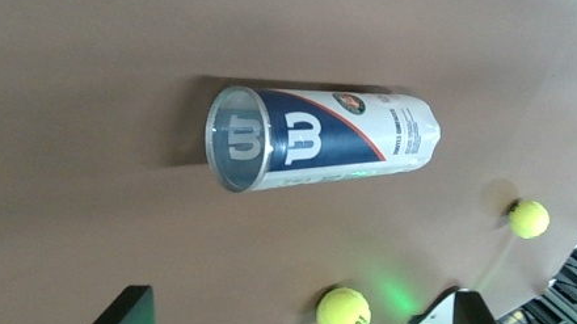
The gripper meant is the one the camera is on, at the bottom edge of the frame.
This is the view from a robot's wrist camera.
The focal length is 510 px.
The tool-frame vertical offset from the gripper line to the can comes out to 36 millimeters up.
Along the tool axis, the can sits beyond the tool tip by 207 millimeters.
